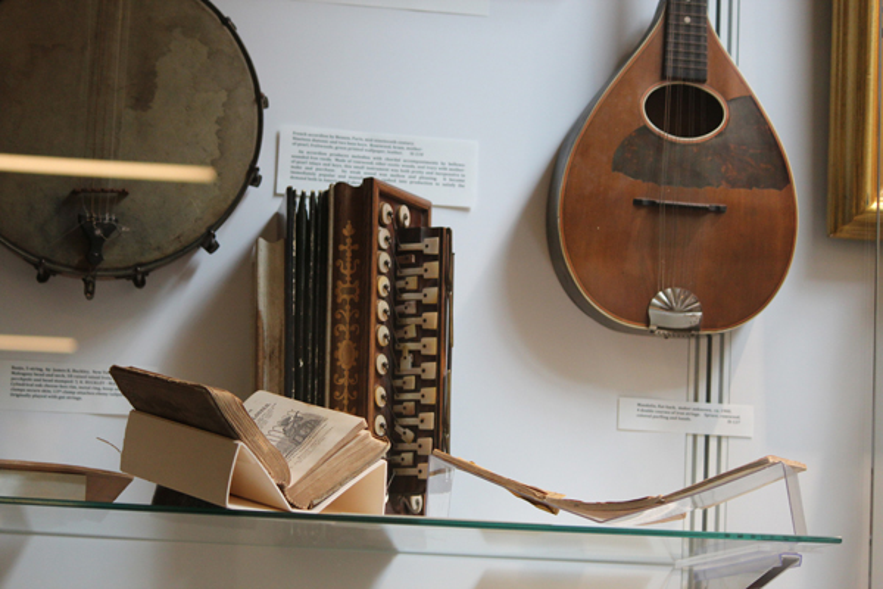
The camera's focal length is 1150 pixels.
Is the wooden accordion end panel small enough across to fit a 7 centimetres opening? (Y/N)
N
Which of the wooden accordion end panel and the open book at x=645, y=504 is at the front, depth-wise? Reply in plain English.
The open book is closest.
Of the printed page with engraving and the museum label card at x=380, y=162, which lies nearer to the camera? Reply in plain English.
It looks like the printed page with engraving is nearer.
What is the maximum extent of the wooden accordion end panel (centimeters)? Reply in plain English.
I'd say 30.1 centimetres.
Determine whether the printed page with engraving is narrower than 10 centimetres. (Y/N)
Y
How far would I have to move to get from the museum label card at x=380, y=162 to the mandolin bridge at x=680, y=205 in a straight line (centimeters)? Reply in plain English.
30.5 centimetres or so.
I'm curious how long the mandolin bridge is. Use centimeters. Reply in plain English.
Somewhere around 9.4 centimetres.
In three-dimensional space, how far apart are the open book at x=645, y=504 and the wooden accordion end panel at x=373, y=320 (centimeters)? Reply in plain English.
Looks like 29.5 centimetres.
